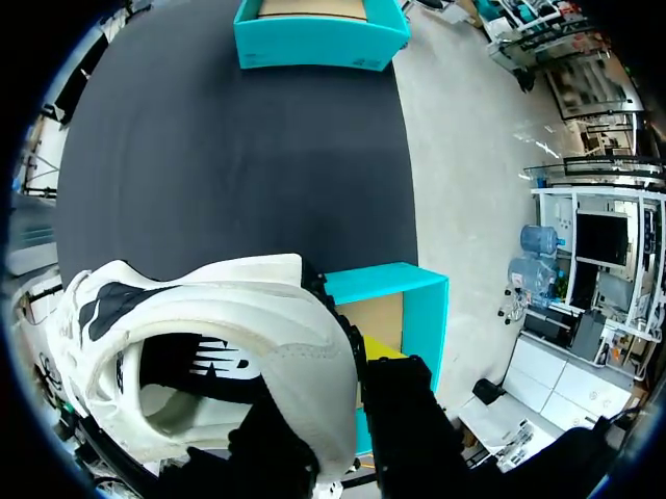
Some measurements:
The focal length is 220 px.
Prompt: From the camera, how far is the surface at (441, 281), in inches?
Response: about 11.3in

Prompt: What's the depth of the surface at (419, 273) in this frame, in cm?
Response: about 32.3cm

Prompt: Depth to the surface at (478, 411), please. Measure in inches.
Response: about 67.7in

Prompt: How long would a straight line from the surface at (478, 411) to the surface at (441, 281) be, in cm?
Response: about 266.6cm

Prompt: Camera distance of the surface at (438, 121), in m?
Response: about 1.254m

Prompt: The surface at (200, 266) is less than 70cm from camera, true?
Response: yes

